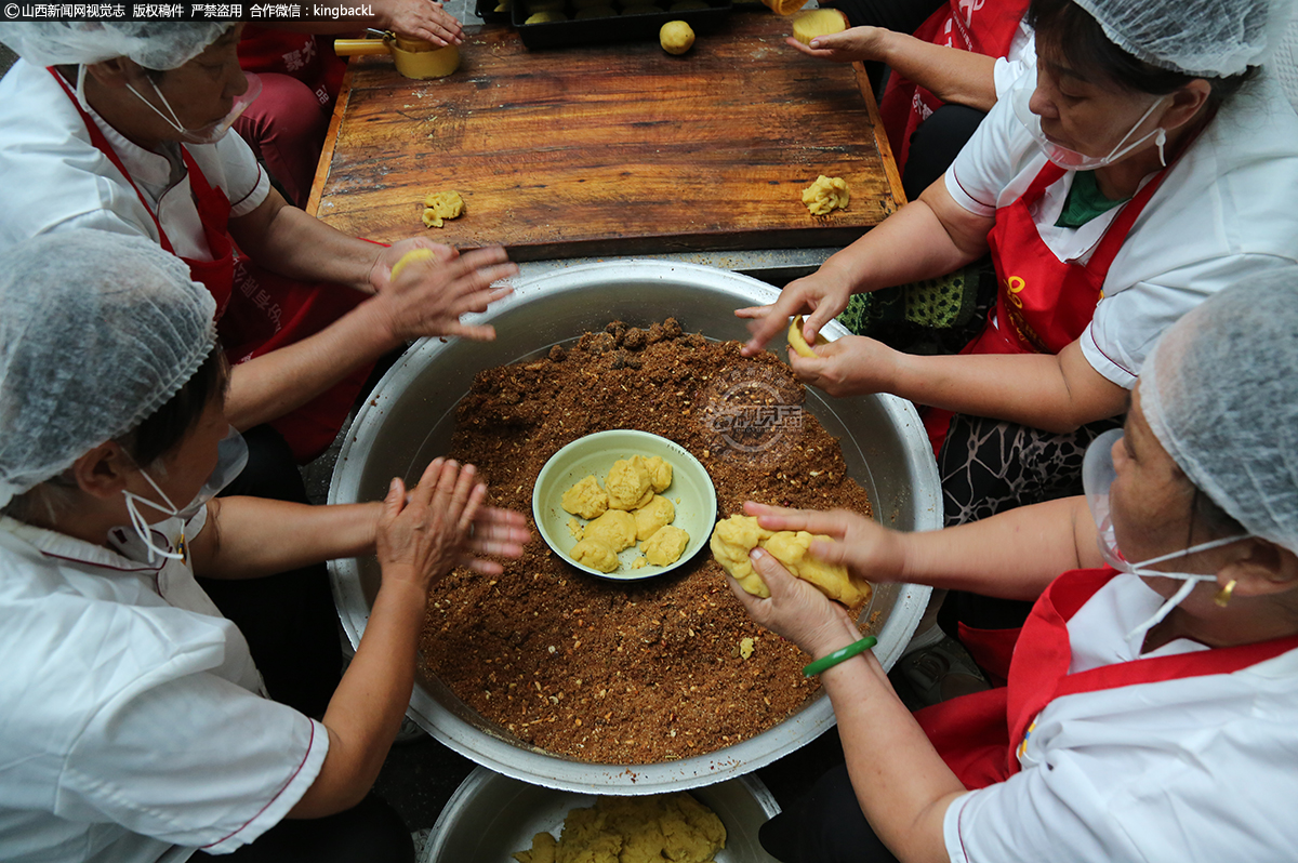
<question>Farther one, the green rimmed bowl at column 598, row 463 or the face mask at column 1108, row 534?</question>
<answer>green rimmed bowl</answer>
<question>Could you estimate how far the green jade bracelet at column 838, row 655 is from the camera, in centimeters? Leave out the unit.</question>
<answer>70</answer>
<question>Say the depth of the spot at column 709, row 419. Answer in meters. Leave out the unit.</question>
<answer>1.03</answer>
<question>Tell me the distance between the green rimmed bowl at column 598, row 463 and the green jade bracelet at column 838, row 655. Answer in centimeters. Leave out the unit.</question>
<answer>40</answer>
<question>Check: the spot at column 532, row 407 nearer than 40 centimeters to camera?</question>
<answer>No</answer>
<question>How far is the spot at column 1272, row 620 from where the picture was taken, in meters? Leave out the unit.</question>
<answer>0.53</answer>
